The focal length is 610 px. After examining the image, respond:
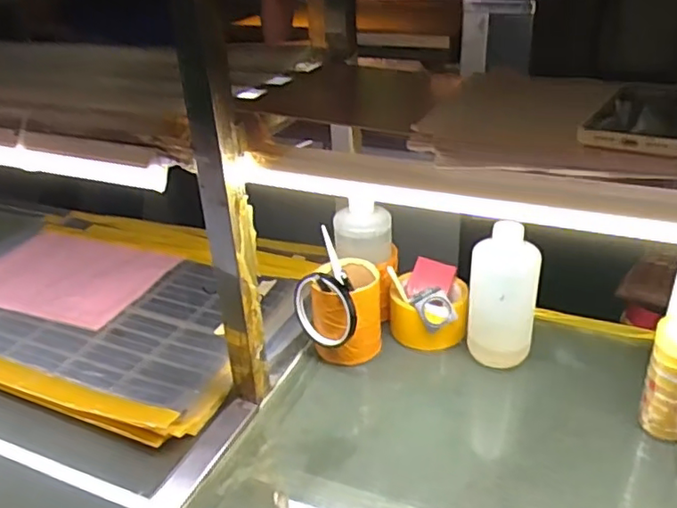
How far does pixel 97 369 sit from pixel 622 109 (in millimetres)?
629

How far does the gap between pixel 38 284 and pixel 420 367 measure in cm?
58.1

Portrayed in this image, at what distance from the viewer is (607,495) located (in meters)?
0.559

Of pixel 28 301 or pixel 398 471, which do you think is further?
pixel 28 301

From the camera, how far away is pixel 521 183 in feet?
2.119

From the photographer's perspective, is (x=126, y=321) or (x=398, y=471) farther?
(x=126, y=321)

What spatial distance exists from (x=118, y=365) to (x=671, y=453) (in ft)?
1.985

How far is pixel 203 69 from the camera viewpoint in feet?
1.625

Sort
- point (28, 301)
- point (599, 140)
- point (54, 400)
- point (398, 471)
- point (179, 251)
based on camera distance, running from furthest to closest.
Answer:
point (179, 251)
point (28, 301)
point (54, 400)
point (398, 471)
point (599, 140)

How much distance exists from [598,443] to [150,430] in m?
0.457

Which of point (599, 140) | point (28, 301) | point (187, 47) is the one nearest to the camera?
point (599, 140)

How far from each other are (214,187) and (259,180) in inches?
2.09

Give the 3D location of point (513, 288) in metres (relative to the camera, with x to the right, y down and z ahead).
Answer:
(0.190, 0.037, 0.659)

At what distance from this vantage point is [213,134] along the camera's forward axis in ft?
1.724

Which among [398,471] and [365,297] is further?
[365,297]

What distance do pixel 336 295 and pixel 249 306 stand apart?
10.9cm

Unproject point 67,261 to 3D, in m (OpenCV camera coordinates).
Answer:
(-0.437, 0.012, 0.977)

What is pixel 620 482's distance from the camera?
0.571 metres

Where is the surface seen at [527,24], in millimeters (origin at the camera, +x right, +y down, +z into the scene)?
(412, -500, 1322)

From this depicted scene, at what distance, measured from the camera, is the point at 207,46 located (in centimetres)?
49.5

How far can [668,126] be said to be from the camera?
1.735ft

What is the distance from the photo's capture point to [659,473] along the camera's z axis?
57.4 centimetres

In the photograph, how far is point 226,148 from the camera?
538mm
